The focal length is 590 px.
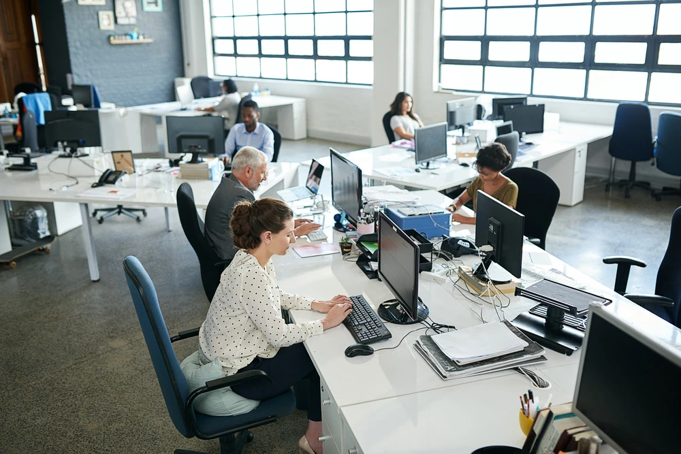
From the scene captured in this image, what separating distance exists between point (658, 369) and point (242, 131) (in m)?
4.76

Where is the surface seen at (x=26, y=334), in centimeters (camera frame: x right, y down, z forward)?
(-206, 71, 386)

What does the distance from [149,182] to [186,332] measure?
99.5 inches

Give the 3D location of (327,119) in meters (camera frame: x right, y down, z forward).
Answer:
(-0.23, -1.84, 10.02)

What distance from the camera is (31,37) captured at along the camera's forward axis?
36.2 ft

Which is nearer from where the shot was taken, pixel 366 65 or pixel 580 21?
pixel 580 21

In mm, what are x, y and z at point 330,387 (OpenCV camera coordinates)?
(-34, 560, 2045)

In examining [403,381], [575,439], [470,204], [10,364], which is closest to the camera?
[575,439]

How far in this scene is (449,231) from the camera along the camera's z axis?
339 centimetres

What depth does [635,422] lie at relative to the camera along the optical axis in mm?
1447

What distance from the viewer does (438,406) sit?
6.32 feet

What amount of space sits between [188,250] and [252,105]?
1493mm

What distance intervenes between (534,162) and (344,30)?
4.89 metres

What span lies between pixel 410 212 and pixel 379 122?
5.49 m

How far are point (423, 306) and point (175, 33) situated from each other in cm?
1064

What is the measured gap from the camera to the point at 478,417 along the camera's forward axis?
1.86 meters

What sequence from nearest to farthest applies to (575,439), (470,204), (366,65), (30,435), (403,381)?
(575,439) → (403,381) → (30,435) → (470,204) → (366,65)

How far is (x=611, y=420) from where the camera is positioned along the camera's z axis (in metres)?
1.52

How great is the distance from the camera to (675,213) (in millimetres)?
2955

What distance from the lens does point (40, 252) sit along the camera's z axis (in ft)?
17.1

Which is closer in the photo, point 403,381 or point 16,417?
point 403,381

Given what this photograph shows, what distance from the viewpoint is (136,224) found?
6020 mm

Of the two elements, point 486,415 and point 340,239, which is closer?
point 486,415
